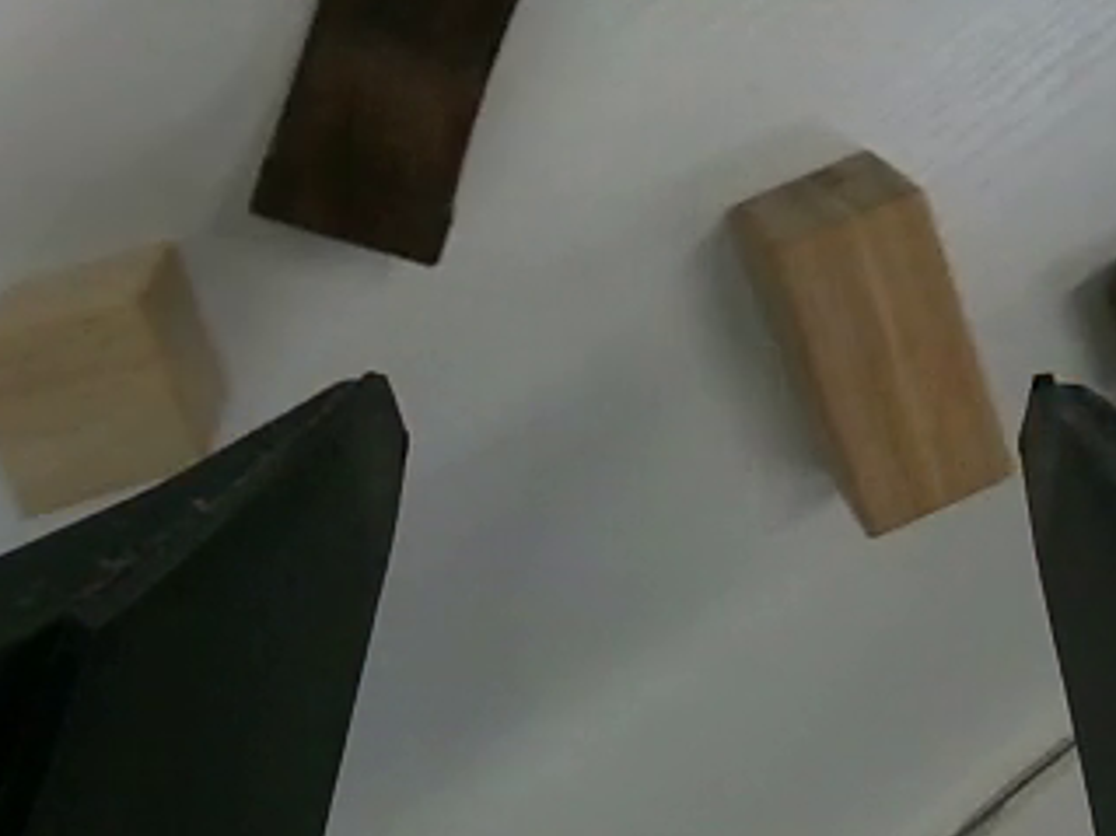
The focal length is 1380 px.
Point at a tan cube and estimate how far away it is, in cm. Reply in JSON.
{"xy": [92, 379], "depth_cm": 20.7}
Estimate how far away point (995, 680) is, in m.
0.295
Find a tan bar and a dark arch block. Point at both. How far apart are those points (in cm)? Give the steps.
Tan bar: pixel (869, 337), depth ~ 23.3 cm
Dark arch block: pixel (404, 50), depth ~ 22.1 cm
Gap across the image ~ 8.9 cm
Depth gap = 23.3 - 22.1 = 1.2 cm
Distance = sqrt(gap across the image**2 + depth gap**2) = sqrt(8.9**2 + 1.2**2) = 9.0 cm
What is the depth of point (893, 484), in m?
0.242
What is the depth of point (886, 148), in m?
0.255
